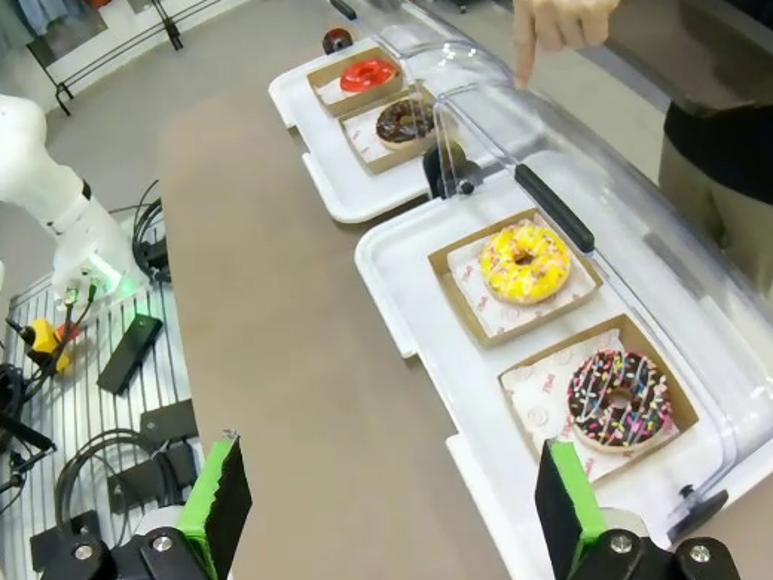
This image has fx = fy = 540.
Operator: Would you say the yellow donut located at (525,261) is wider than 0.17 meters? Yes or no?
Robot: no
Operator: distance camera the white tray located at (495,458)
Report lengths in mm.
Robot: roughly 462 millimeters
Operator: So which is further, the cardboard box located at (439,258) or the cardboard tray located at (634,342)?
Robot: the cardboard box
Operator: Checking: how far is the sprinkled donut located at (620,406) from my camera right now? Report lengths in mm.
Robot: roughly 424 millimeters
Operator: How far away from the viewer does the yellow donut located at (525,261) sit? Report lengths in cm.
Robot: roughly 56.5 centimeters
